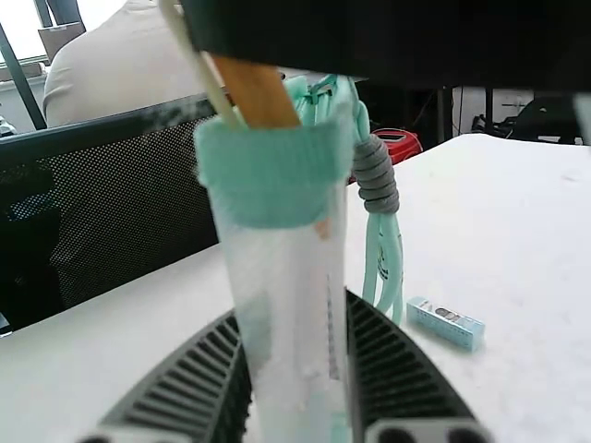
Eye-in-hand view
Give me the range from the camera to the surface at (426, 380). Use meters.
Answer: Estimated at 0.091 meters.
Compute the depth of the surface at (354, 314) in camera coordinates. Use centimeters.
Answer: Close to 11.1 centimeters.
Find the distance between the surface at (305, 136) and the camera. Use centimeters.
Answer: 7.1 centimeters from the camera.
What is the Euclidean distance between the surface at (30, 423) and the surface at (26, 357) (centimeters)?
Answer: It comes to 10.0 centimeters.
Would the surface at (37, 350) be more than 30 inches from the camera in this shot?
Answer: no
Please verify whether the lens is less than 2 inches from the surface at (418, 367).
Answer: no
